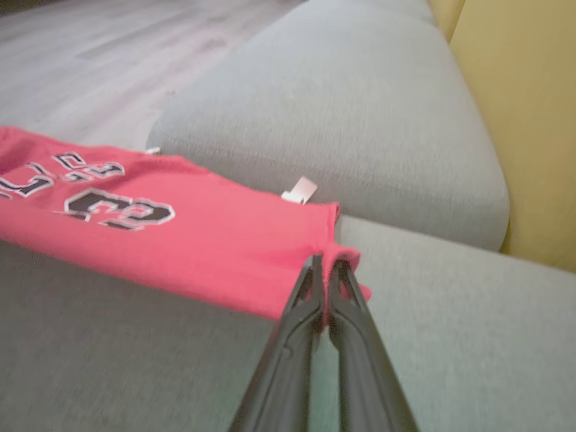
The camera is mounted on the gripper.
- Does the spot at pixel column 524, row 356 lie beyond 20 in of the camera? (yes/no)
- No.
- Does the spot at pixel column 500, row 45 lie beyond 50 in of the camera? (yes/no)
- No.
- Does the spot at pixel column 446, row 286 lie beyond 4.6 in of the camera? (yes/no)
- Yes.
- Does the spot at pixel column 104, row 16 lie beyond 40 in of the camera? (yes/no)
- Yes.
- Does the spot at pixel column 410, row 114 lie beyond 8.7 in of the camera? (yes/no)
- Yes.
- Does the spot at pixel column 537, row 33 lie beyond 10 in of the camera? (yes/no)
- Yes.
